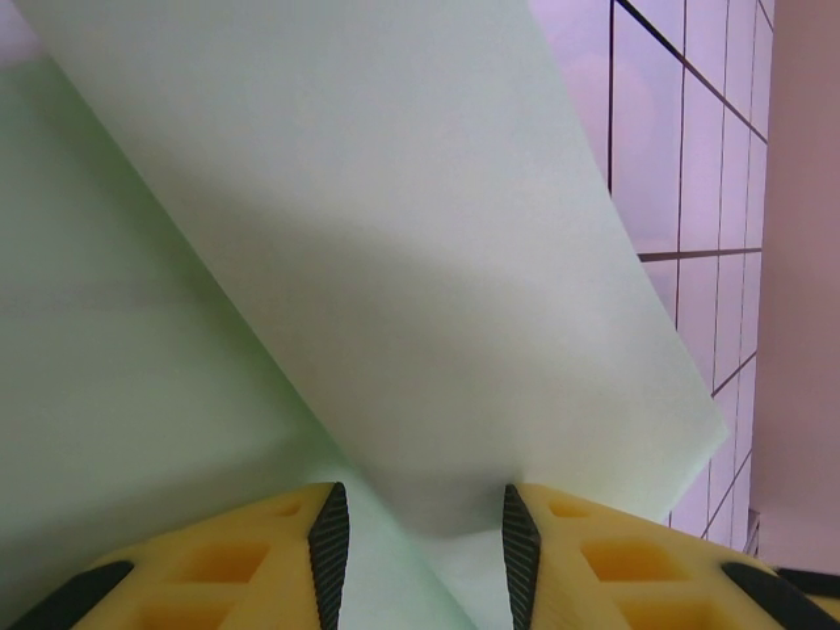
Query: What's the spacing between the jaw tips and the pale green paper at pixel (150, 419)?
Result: 4.8 centimeters from the fingertips.
